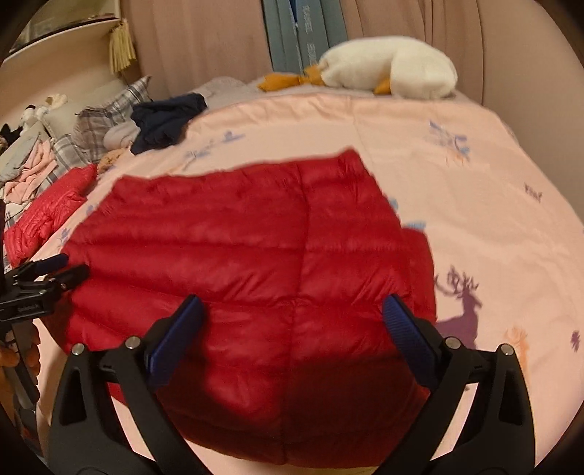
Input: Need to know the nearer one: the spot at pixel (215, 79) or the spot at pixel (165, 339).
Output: The spot at pixel (165, 339).
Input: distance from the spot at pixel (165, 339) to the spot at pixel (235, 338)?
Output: 3.9 cm.
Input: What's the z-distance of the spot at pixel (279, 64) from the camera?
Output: 104.5 cm.
